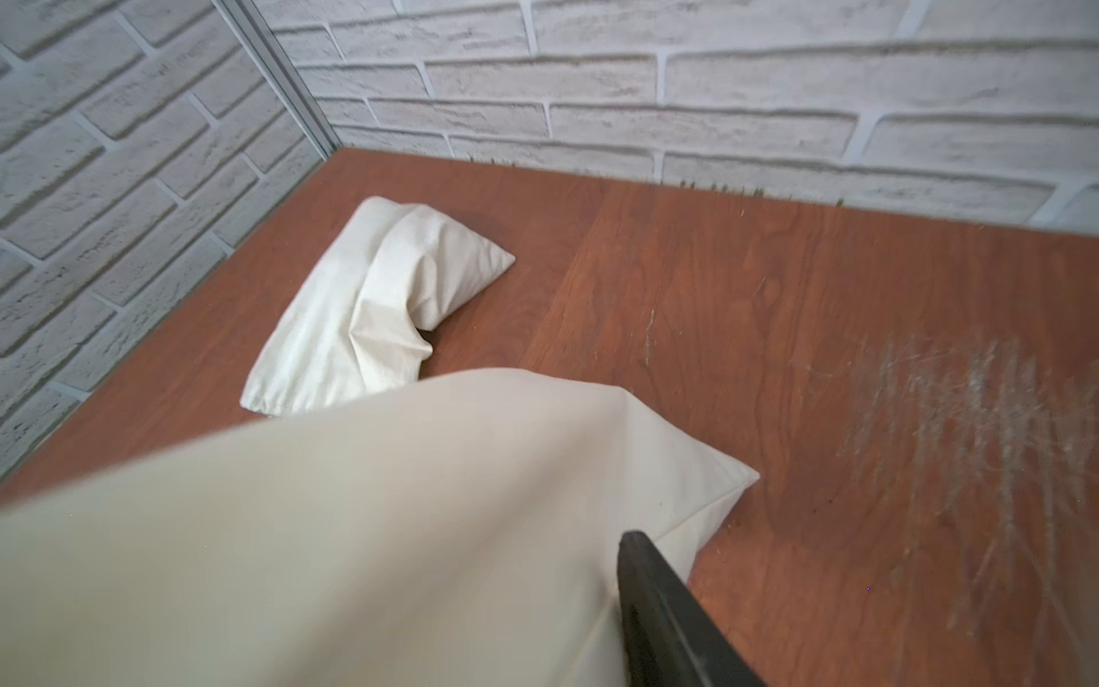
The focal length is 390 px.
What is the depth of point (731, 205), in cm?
39.4
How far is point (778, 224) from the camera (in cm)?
36.7
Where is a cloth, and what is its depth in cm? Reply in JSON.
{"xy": [402, 268], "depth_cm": 34.0}
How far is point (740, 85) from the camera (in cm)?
35.4
